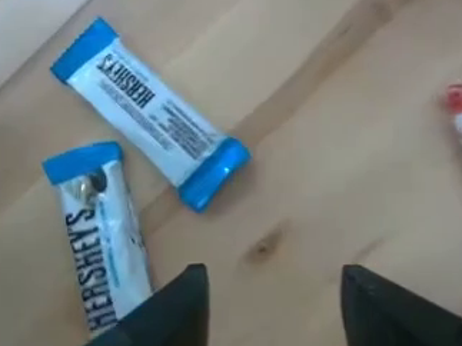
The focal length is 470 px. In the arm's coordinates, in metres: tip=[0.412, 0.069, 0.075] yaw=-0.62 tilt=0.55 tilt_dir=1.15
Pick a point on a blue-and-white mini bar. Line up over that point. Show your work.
Blue-and-white mini bar: pixel (105, 248)
Spot straight below the gripper: (283, 286)
Gap right in the image ≈ -0.073 m
Gap up in the image ≈ 0.016 m
Image right, in the arm's axes = (cos(yaw), sin(yaw)) = (cos(-0.62), sin(-0.62)) = (0.814, -0.581)
Image up, in the arm's axes = (-sin(yaw), cos(yaw)) = (0.581, 0.814)
Move = gap right × image right + gap up × image up = -0.073 × (0.814, -0.581) + 0.016 × (0.581, 0.814) = (-0.050, 0.055) m
Target = tip + move = (0.412, 0.069) + (-0.050, 0.055) = (0.362, 0.124) m
Length of the move = √((-0.050)² + 0.055²) = 0.074 m
Lined up already (within 0.02 m)? 0.074 ≥ 0.02, so no
